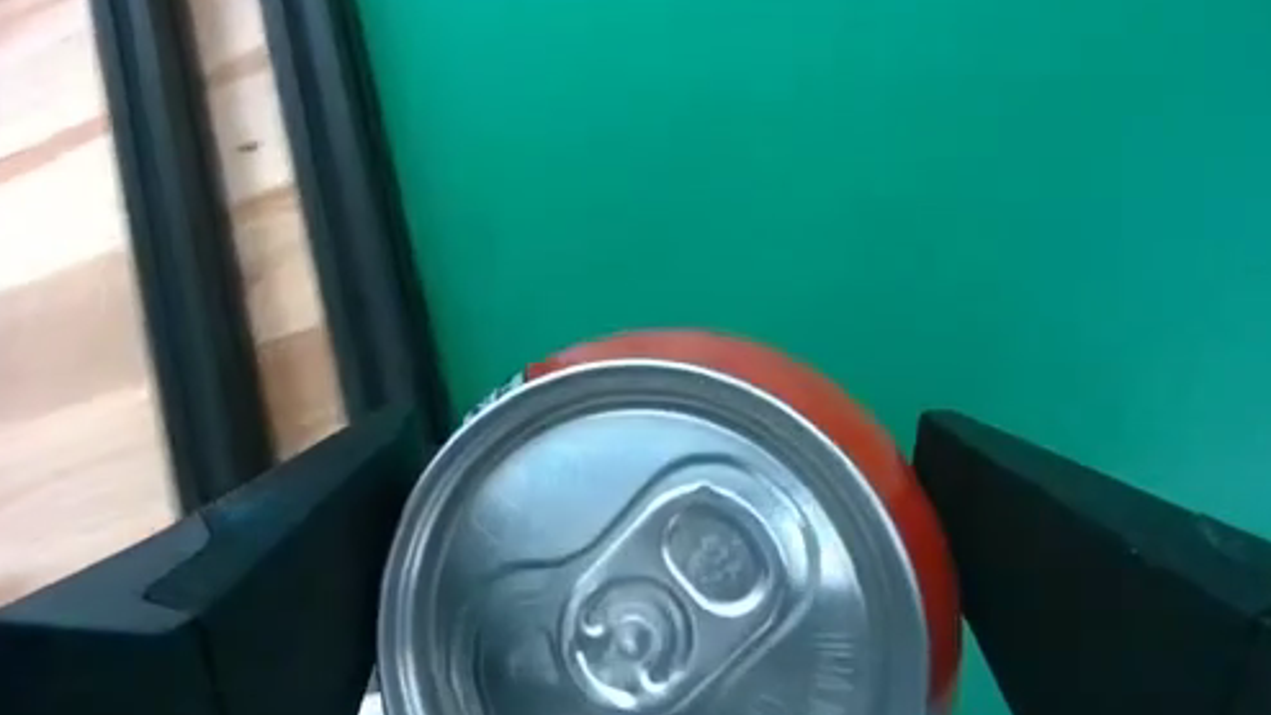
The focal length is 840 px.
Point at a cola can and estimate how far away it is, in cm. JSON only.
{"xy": [670, 587], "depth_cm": 8.0}
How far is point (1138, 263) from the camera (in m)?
0.187
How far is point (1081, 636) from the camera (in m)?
0.075
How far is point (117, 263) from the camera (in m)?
0.252
